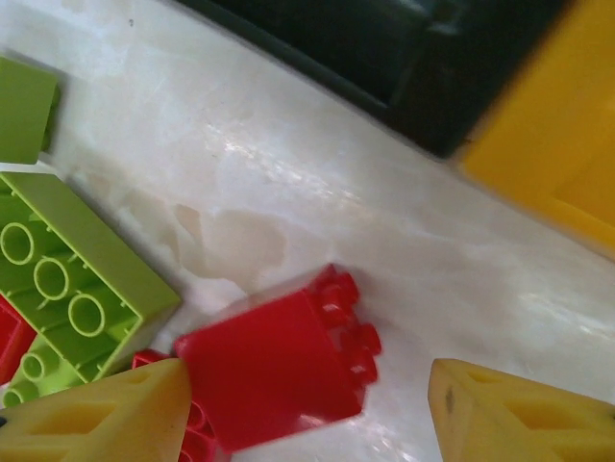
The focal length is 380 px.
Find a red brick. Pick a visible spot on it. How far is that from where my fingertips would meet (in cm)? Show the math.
Where the fingertips would meet: pixel (310, 378), depth ≈ 9.3 cm
Red brick: pixel (274, 364), depth ≈ 9.3 cm
Forward = object depth − fingertip depth = 9.3 − 9.3 = 0.0 cm
Right of the fingertips ≈ -0.9 cm
Down from the fingertips ≈ -0.4 cm
Total distance = √(forward² + right² + down²) = √(0.0² + (-0.9)² + (-0.4)²) = 1.0 cm
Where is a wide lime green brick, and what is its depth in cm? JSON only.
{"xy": [72, 279], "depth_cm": 11.3}
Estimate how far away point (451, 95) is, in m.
0.063
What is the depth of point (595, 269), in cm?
9.7
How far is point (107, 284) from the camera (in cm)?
10.8
